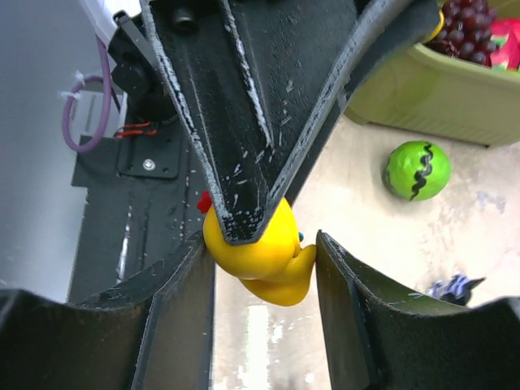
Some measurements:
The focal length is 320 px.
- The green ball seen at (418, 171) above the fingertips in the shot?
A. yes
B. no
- A.
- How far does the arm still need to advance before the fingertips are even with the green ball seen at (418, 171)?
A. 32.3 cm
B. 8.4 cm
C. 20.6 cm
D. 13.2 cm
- C.
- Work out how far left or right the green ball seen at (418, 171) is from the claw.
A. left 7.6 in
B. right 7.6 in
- B.
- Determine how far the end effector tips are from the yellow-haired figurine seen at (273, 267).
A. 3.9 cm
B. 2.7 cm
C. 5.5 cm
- B.
